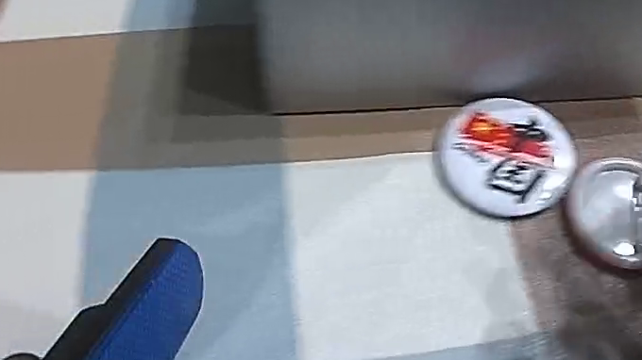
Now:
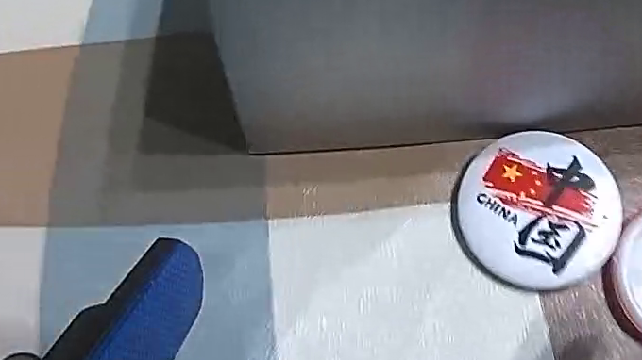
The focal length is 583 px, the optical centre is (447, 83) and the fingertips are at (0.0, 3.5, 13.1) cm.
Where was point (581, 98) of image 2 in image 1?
[540, 71]
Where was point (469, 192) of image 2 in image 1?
[449, 141]
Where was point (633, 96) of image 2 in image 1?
[582, 71]
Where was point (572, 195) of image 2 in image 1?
[533, 144]
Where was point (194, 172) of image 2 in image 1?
[225, 128]
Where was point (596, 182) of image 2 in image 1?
[553, 135]
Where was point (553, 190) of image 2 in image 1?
[518, 140]
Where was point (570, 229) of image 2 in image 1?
[531, 169]
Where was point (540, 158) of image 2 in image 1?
[507, 117]
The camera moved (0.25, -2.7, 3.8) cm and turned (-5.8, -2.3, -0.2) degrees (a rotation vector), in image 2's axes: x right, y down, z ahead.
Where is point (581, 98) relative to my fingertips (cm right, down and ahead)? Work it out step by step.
Match in image 1: (540, 71)
Lens distortion: small
Without the rotation = (540, 71) rotated by (5.8, 2.3, 0.2) degrees = (565, 12)
Shift in y = 12 - 98 = -86 px
Pixels from centre = 12 - 83 = -71 px
Depth = (focal length · move down - pixels from centre · move ahead) / shift = (583 · (-2.7) - (-71) · 3.8) / (-86) = (-1574.1 - (-269.8)) / (-86) = -1304.3 / (-86) = 15.2 cm
Right of the camera = (x - centre x) · depth / focal length = (581 - 447) · 15.2 / 583 = 3.5 cm
Down from the camera = (y - centre y) · depth / focal length = (98 - 83) · 15.2 / 583 = 0.4 cm
Offset = (right, down, depth) - fingertips = (3.5, 0.4, 15.2) - (0.0, 3.5, 13.1) = (3.5, -3.1, 2.1) cm
Between the fingers? no
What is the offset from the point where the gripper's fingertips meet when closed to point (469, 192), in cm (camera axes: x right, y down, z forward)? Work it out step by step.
Match in image 1: (449, 141)
Lens distortion: small
Without the rotation = (449, 141) rotated by (5.8, 2.3, 0.2) degrees = (472, 82)
Shift in y = 82 - 192 = -110 px
Pixels from centre = 82 - 83 = -1 px
Depth = (focal length · move down - pixels from centre · move ahead) / shift = (583 · (-2.7) - (-1) · 3.8) / (-110) = (-1574.1 - (-3.8)) / (-110) = -1570.3 / (-110) = 14.3 cm
Right of the camera = (x - centre x) · depth / focal length = (469 - 447) · 14.3 / 583 = 0.5 cm
Down from the camera = (y - centre y) · depth / focal length = (192 - 83) · 14.3 / 583 = 2.7 cm
Offset = (right, down, depth) - fingertips = (0.5, 2.7, 14.3) - (0.0, 3.5, 13.1) = (0.5, -0.8, 1.2) cm
Between the fingers? maybe
